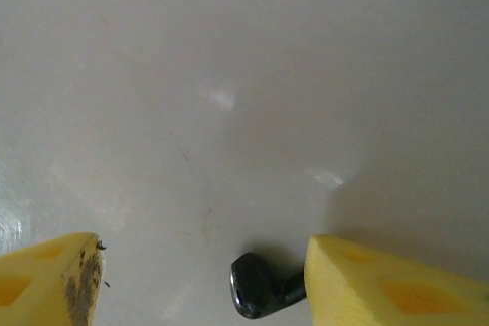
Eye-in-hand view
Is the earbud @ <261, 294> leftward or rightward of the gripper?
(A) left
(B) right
B
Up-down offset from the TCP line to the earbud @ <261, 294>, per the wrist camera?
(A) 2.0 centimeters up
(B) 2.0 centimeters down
B
